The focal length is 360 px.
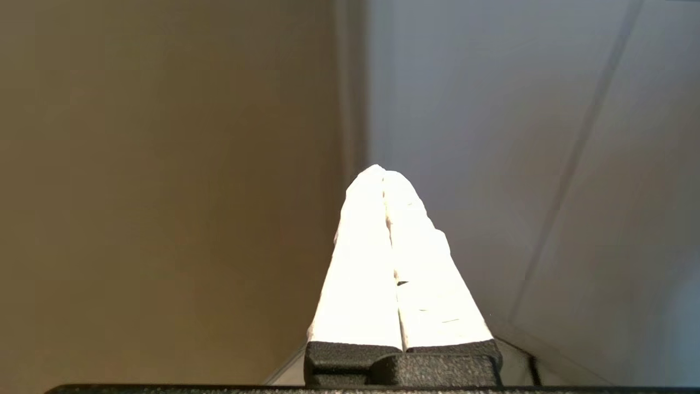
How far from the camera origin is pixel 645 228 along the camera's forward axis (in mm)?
552

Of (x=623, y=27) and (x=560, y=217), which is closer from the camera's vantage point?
(x=623, y=27)

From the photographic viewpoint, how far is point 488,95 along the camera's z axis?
572 mm

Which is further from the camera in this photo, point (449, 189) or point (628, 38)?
point (449, 189)

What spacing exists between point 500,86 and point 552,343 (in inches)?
23.82

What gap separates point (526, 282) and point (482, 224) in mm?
155

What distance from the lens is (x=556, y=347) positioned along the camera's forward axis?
794mm

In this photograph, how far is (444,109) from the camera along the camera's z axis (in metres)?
0.629

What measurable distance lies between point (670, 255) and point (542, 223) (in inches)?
7.23

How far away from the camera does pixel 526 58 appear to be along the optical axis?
1.662 feet

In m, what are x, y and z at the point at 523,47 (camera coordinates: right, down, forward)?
(0.242, -0.216, 0.499)

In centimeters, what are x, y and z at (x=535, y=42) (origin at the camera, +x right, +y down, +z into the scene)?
(25.2, -21.9, 48.8)

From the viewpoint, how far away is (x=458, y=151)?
667mm

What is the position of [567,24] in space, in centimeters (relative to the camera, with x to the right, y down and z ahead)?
(28.1, -23.0, 46.1)

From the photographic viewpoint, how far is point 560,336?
78.2cm

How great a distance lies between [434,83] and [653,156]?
334 mm

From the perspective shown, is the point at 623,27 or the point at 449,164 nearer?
the point at 623,27

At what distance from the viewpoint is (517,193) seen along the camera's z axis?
65.8 cm

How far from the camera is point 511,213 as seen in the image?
69.4cm

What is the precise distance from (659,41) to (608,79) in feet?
0.201

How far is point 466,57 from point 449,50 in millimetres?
30
